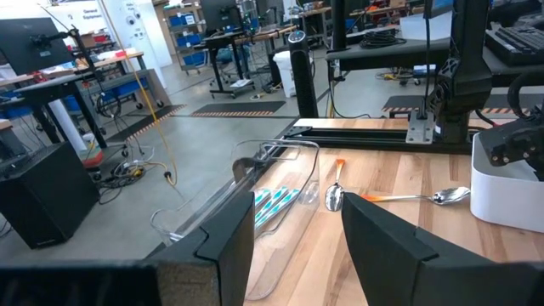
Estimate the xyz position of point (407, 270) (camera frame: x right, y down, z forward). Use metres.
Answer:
(0.031, 0.027, 0.064)

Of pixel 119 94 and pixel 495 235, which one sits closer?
pixel 495 235

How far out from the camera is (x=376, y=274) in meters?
0.078

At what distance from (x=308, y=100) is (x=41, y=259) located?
7.050 feet

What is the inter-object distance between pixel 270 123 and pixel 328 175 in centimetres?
281.4

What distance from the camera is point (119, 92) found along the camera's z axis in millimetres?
3673

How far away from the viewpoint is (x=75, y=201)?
2.168 meters

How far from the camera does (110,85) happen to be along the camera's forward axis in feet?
11.175

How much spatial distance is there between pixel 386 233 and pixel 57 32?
3584 millimetres

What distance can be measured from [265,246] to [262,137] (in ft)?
8.657

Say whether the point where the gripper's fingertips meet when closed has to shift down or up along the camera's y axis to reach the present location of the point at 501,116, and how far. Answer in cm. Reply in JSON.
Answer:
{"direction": "up", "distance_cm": 10.6}

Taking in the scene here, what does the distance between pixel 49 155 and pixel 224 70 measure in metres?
3.719

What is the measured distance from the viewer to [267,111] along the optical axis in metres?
3.727

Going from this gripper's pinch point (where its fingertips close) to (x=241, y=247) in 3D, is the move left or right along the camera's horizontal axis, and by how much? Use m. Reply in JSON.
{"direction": "left", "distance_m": 0.020}

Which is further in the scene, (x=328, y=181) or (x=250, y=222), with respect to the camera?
(x=328, y=181)

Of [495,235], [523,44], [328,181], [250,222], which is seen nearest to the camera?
[250,222]

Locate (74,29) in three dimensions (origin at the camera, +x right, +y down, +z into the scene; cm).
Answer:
(-199.9, -126.1, 271.9)

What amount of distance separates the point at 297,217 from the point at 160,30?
598.2 cm

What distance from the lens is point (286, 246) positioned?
42.0cm

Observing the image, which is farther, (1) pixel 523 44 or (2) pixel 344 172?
(1) pixel 523 44

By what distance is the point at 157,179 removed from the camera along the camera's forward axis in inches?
102.77

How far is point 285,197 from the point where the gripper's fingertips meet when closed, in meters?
0.402

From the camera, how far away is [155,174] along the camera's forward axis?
271.3 cm

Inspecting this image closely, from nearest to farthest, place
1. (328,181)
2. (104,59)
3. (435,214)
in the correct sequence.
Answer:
(435,214), (328,181), (104,59)

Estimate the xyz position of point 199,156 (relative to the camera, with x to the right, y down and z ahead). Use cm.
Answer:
(-79.1, 1.4, 289.9)

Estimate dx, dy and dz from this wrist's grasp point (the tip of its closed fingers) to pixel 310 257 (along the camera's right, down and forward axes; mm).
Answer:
(41, 127, 282)

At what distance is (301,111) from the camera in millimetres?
2018
